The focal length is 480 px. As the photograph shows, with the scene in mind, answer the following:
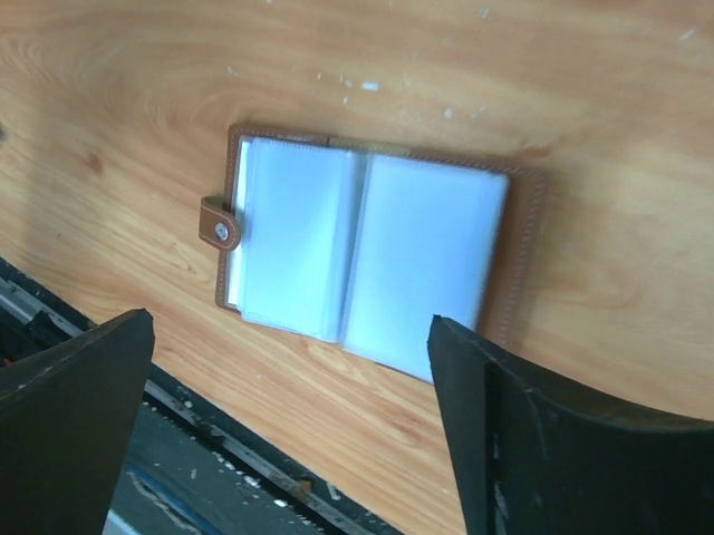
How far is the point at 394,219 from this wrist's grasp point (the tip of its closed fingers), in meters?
0.08

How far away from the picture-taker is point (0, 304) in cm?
38.2

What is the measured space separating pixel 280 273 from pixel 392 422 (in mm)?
97

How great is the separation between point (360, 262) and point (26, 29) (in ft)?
0.95

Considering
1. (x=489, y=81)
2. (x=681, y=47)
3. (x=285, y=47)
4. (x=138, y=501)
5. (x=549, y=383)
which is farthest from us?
(x=138, y=501)

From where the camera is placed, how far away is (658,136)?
18.2 centimetres

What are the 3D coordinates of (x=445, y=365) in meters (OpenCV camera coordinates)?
(0.024, 0.027, 0.135)

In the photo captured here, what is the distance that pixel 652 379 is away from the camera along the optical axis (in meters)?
0.20

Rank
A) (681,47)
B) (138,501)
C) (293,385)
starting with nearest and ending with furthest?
1. (681,47)
2. (293,385)
3. (138,501)

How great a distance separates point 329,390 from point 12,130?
11.92 inches

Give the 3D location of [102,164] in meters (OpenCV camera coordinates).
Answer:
(-0.168, -0.068, 0.299)

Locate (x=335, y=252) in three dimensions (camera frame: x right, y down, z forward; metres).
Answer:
(-0.011, -0.007, 0.228)

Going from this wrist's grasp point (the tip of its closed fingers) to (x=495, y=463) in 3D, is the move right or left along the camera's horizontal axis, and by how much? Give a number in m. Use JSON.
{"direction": "right", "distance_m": 0.049}

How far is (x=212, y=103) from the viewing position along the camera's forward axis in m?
0.26

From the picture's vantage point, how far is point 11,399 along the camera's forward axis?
0.07 metres

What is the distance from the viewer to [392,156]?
0.21m

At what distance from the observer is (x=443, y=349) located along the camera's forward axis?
13.6 cm

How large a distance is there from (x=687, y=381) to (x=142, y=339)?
0.654 ft

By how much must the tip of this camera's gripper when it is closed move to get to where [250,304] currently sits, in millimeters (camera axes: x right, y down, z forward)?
(-37, 3, 109)

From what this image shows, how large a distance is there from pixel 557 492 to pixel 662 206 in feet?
0.48

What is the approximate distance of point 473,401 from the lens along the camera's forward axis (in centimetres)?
11.3

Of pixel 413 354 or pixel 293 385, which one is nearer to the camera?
pixel 413 354

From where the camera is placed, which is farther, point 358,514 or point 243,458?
point 243,458

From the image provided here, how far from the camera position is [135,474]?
346 millimetres

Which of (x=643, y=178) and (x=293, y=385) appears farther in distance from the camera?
(x=293, y=385)

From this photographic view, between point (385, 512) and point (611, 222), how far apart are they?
0.613 ft

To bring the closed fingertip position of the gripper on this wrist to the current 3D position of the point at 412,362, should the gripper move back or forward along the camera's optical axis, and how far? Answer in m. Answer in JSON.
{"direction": "forward", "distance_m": 0.071}
